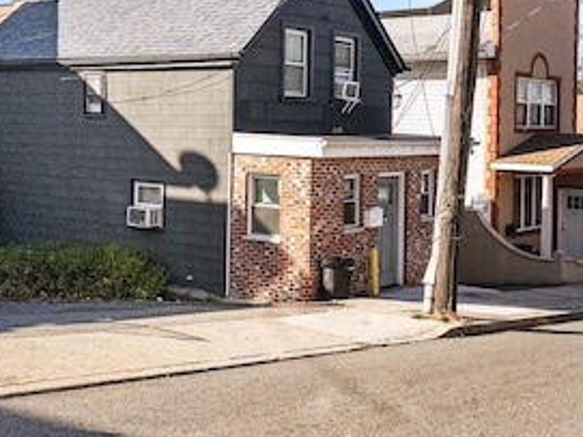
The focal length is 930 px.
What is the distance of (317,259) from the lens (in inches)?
664

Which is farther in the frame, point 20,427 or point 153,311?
point 153,311

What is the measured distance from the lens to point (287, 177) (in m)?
17.0

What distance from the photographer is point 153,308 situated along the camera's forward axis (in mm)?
15902

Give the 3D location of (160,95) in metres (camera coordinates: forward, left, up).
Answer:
(19.42, 2.73, 2.57)

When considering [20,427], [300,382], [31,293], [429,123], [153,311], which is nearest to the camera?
[20,427]

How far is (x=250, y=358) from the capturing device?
11.1m

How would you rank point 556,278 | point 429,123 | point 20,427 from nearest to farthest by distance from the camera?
point 20,427, point 556,278, point 429,123

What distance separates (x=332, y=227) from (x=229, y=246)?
2.21m

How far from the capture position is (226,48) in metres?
18.1

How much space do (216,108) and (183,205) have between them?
2.12 metres

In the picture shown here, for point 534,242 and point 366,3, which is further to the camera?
point 534,242

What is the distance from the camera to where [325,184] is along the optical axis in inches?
661

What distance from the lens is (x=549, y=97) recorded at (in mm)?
27497

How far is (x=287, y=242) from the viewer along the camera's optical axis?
673 inches

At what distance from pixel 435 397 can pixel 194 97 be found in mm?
10679

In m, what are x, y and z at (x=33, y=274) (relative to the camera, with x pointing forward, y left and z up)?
(19.19, 5.20, -1.10)

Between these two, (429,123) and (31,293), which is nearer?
(31,293)

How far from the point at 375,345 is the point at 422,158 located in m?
7.46

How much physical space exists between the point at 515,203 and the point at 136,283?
39.3 feet

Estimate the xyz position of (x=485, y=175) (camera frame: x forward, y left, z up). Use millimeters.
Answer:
(25256, -5305, 1182)

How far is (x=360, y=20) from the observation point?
21444 mm

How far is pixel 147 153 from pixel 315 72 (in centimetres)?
400
